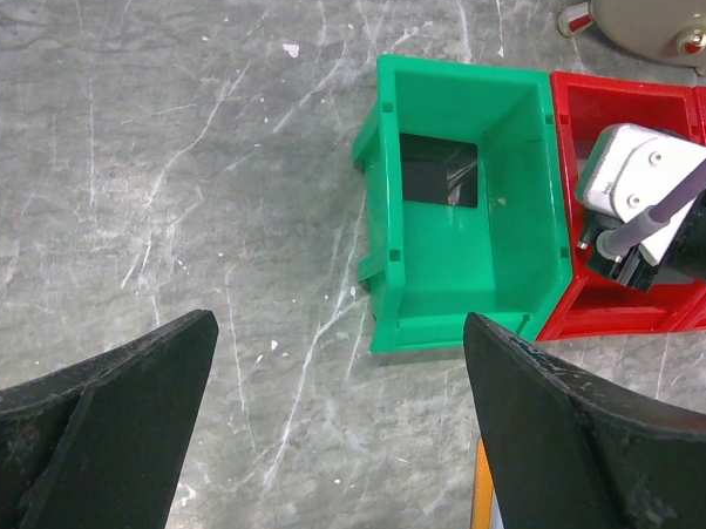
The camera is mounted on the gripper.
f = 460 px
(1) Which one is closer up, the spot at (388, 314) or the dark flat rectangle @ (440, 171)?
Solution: The spot at (388, 314)
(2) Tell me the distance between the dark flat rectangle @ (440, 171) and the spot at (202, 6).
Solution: 21.7 cm
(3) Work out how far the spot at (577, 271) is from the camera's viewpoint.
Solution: 28.6 cm
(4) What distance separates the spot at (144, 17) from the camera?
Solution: 33.0 cm
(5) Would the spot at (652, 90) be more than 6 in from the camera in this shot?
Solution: Yes
